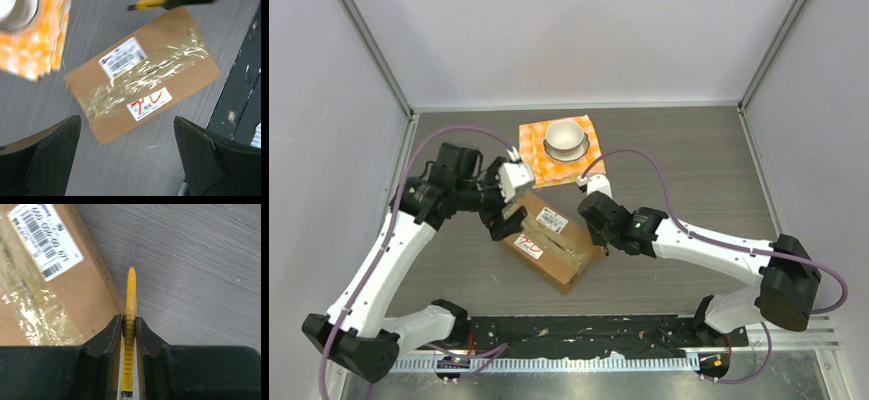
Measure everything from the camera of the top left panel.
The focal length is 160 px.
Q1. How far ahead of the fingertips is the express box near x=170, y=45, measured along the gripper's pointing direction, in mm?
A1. approx. 167 millimetres

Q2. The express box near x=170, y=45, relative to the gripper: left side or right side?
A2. right

